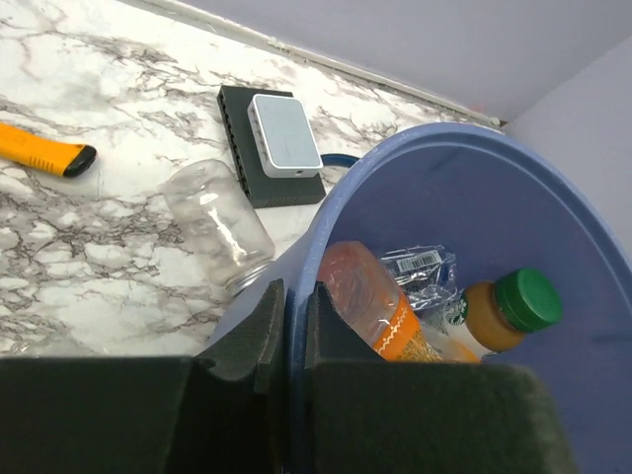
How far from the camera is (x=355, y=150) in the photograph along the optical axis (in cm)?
58.0

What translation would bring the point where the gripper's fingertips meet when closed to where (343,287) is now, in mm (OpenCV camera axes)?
(19, 5, 55)

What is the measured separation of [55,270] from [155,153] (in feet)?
0.520

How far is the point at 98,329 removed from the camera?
336 millimetres

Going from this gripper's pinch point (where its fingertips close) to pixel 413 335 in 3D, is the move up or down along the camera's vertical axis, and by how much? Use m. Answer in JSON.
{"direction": "down", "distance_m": 0.028}

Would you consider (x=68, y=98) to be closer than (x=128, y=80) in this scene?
Yes

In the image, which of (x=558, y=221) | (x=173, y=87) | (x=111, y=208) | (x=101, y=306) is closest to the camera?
(x=558, y=221)

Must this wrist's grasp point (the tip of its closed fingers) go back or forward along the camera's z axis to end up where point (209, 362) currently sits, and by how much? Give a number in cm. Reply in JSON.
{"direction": "back", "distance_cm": 7.7}

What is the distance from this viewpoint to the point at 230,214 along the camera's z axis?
43.9 cm

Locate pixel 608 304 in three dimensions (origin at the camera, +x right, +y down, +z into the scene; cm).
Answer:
(17.9, 3.9, 23.7)

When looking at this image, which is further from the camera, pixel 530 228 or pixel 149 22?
pixel 149 22

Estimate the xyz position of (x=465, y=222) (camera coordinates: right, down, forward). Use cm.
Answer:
(9.8, -1.3, 25.8)

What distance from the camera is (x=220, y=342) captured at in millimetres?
88

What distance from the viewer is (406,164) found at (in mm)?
207

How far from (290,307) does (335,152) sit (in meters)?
0.463

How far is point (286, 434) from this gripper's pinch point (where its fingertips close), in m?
0.059

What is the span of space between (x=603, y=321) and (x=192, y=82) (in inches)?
19.17

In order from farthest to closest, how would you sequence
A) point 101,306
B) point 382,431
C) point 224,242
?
point 224,242 > point 101,306 > point 382,431

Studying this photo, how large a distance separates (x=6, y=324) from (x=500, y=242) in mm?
383

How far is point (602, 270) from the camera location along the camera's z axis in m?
0.238

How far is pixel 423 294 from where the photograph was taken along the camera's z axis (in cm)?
27.0

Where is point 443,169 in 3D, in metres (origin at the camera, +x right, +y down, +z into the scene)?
(0.072, -0.042, 0.224)

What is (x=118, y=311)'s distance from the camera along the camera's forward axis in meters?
0.349

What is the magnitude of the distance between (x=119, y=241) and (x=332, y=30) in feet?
1.498

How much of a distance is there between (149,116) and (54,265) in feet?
0.642

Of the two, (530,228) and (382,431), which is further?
(530,228)

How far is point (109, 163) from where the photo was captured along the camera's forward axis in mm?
396
